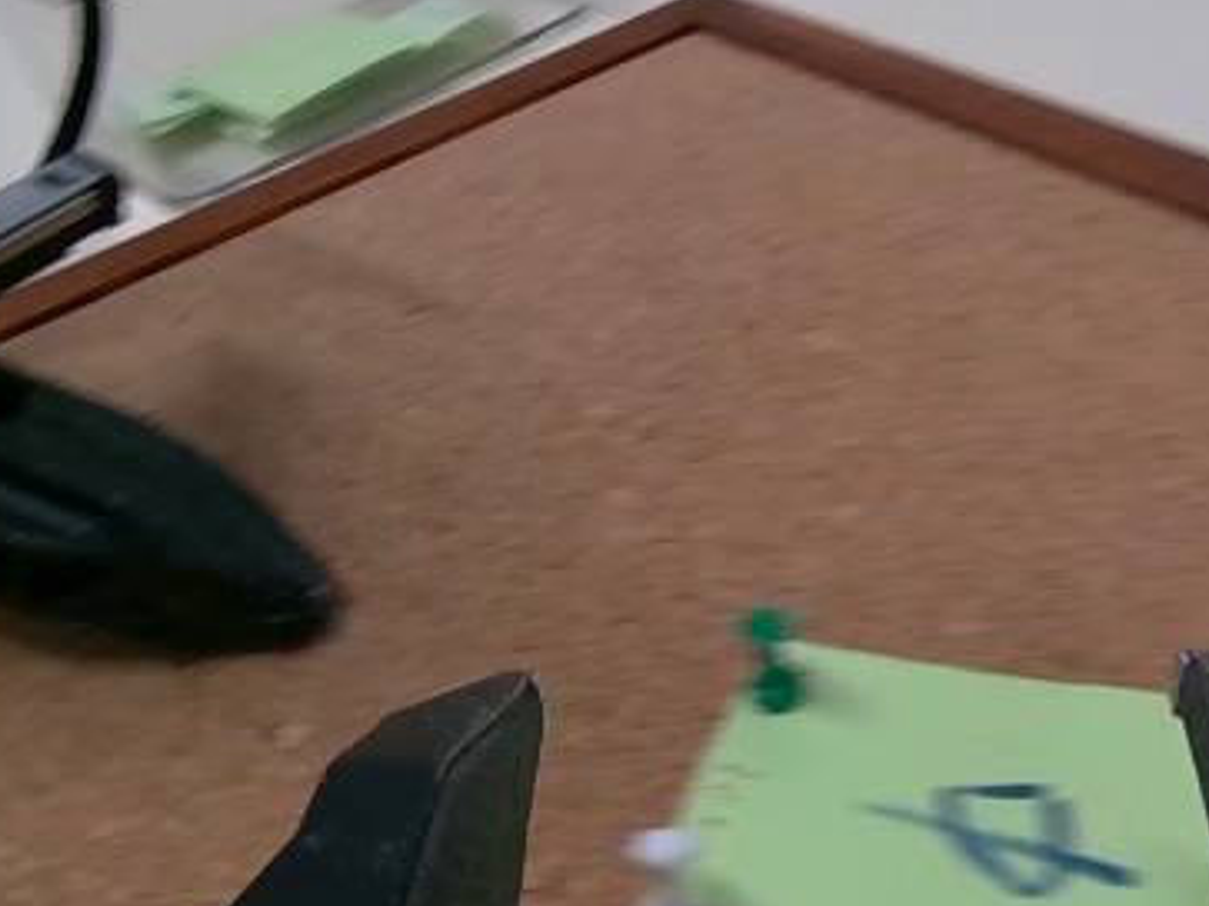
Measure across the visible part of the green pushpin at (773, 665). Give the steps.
Actual size ~ 1.4 cm
Endpoints: (764, 607), (781, 712)
Apparent size = sqrt((781 - 764)**2 + (712 - 607)**2) = 106 px
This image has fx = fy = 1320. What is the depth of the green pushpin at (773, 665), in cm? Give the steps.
Distance = focal length * actual size / apparent size = 1320 * 1.4 / 106 = 17.4 cm
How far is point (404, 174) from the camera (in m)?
0.310
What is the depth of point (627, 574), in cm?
19.2
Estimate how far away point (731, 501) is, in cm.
20.1
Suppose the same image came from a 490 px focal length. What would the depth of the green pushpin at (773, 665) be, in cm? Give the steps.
Distance = focal length * actual size / apparent size = 490 * 1.4 / 106 = 6.5 cm
